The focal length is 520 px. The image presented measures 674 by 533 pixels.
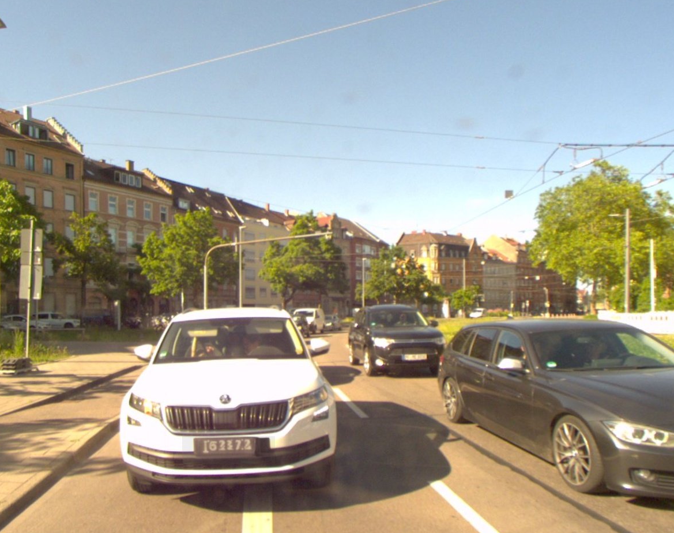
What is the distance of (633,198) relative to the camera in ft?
193

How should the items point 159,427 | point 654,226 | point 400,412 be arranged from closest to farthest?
point 159,427 → point 400,412 → point 654,226

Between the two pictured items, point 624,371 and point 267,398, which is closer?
point 267,398

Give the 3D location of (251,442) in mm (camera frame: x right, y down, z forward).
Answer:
(-677, 1360, 3896)

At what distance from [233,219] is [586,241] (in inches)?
1703

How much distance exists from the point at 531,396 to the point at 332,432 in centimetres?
215

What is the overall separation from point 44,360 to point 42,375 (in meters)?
3.80

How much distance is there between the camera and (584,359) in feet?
21.5

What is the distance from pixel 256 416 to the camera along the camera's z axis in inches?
150

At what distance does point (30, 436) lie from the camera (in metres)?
6.41

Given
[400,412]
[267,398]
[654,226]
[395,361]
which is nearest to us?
[267,398]

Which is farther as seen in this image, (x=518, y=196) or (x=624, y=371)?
(x=518, y=196)

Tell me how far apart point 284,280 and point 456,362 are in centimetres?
4881

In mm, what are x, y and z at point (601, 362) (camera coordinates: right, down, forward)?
(2856, 1098, 6318)

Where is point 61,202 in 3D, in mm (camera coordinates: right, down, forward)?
(-28546, -6672, 51027)

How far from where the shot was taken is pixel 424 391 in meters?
10.8

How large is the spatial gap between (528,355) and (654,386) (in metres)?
1.12

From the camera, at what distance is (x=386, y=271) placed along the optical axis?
268 ft

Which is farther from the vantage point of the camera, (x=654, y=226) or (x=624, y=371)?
(x=654, y=226)

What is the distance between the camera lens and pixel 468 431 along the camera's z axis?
6706mm

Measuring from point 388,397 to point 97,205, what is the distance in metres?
53.6

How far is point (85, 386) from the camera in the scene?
36.8 ft

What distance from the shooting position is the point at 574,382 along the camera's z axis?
6294 mm
